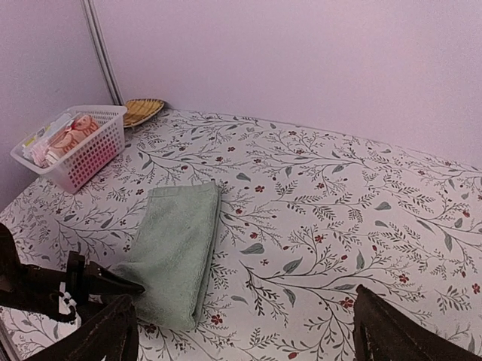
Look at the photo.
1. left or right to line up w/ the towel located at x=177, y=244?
Left.
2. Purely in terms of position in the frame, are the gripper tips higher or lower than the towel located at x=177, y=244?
Lower.
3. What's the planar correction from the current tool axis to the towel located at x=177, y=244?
Left: 0.097m, then down: 0.157m.
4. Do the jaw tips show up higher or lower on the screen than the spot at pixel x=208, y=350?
Higher.
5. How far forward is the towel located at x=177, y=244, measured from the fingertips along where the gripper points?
0.229m.
